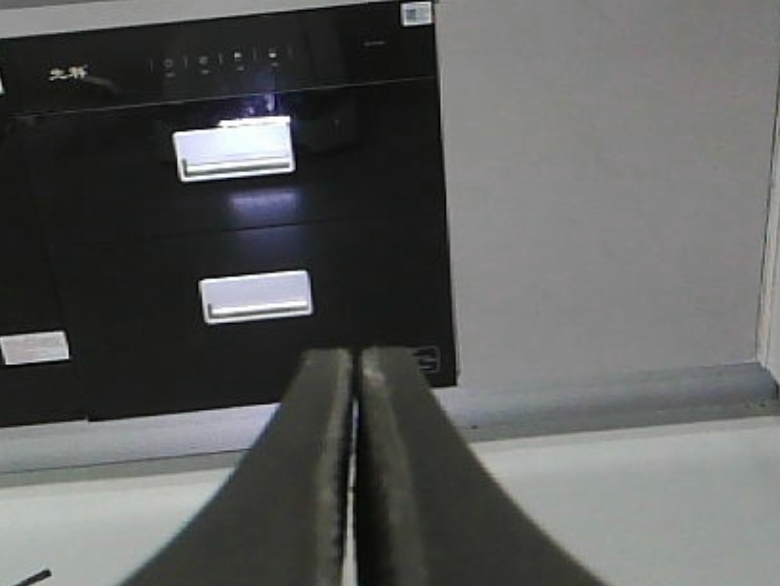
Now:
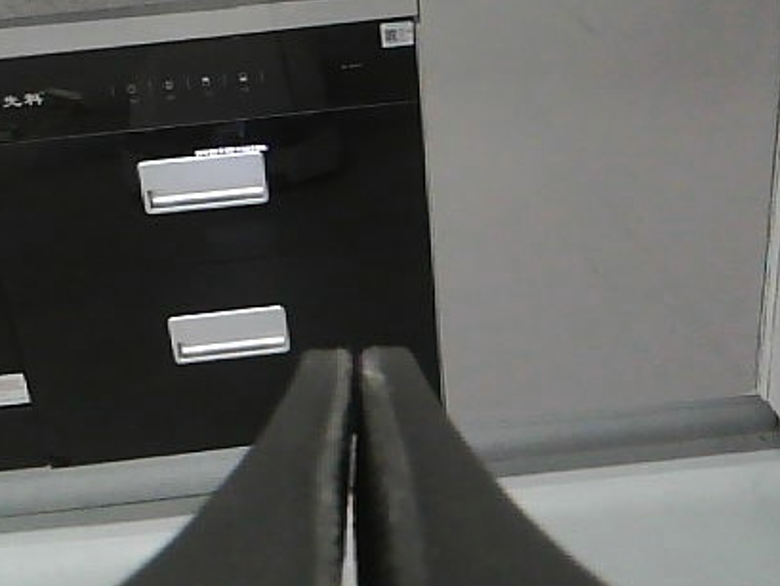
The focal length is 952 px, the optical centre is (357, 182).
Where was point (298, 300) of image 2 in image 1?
[321, 266]
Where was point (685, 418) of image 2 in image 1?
[689, 385]
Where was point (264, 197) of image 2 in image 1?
[289, 167]
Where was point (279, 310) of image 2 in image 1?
[303, 274]
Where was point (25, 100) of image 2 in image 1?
[70, 73]
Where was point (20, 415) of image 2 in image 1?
[60, 370]
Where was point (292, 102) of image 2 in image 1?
[318, 77]
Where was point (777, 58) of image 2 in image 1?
[777, 38]
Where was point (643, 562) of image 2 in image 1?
[645, 515]
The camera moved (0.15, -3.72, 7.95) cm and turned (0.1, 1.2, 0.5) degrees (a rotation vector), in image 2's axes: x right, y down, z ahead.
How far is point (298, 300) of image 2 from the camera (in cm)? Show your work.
Match in image 1: (321, 266)
Lens distortion: small
With the camera's turn undone = (321, 266) rotated by (-0.1, -1.2, -0.5) degrees = (302, 268)
Shift in y = 268 - 300 = -32 px
Pixels from centre = 268 - 182 = 86 px
Depth = (focal length * move down - pixels from centre * move ahead) / shift = (952 * (-3.72) - 86 * 7.95) / (-32) = (-3541.44 - 683.7) / (-32) = -4225.14 / (-32) = 132.0 cm
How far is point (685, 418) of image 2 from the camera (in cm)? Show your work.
Match in image 1: (689, 385)
Lens distortion: small
With the camera's turn undone = (689, 385) rotated by (-0.1, -1.2, -0.5) degrees = (669, 382)
Shift in y = 382 - 418 = -36 px
Pixels from centre = 382 - 182 = 200 px
Depth = (focal length * move down - pixels from centre * move ahead) / shift = (952 * (-3.72) - 200 * 7.95) / (-36) = (-3541.44 - 1590) / (-36) = -5131.44 / (-36) = 142.5 cm
